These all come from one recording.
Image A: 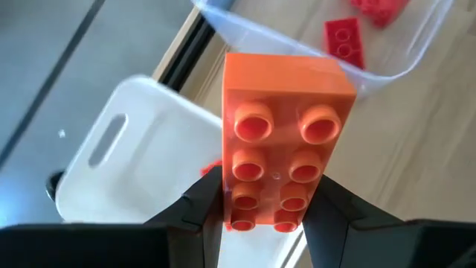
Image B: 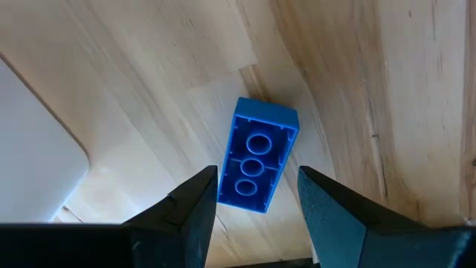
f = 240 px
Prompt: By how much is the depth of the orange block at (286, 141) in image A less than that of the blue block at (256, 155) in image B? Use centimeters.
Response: 6.5 centimetres

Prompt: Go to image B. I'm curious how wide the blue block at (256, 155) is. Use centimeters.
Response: 3.2 centimetres

